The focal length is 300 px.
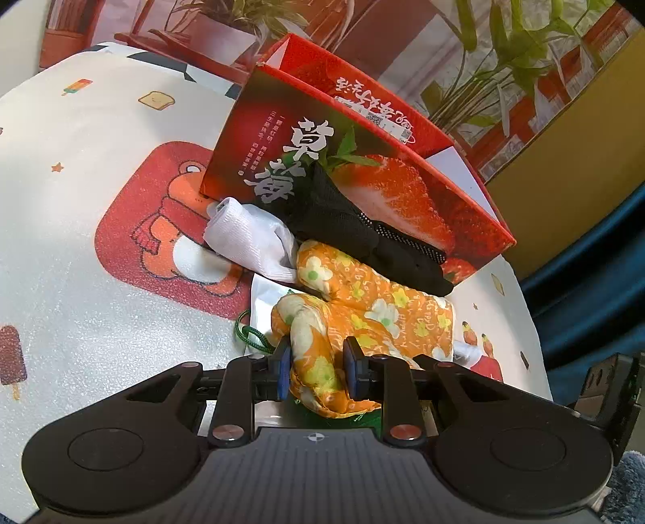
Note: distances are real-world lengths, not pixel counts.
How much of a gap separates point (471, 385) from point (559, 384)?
57.1cm

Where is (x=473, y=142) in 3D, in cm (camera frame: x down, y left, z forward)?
(-29.7, -35.4, 57.4)

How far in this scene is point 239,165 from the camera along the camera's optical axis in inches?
8.40

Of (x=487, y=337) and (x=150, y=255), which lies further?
(x=487, y=337)

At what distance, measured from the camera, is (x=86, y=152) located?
0.622 ft

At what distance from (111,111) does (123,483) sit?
1.100 ft

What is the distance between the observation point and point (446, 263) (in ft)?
0.957

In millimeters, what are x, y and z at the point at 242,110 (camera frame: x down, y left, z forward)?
(-110, 50, 178)

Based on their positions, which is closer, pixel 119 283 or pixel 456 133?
pixel 119 283

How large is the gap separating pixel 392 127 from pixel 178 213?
31.4 centimetres

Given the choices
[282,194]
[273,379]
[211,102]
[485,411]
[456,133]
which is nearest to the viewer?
[485,411]

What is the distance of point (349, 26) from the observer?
41.2 cm

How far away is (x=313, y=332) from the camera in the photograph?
146 mm

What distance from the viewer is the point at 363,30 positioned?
16.36 inches

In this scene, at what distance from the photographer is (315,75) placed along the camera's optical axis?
12.99 inches

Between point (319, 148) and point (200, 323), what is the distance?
0.470ft

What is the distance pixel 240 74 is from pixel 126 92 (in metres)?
0.306

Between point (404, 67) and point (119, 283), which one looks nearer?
point (119, 283)

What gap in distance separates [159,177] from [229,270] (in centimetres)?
10.7

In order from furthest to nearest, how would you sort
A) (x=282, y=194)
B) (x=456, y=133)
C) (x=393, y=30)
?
(x=456, y=133) → (x=393, y=30) → (x=282, y=194)

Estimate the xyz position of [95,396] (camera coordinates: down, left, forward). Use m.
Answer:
(0.066, 0.119, 0.120)

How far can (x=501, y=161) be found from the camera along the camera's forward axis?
1.959ft

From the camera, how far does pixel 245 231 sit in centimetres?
18.8
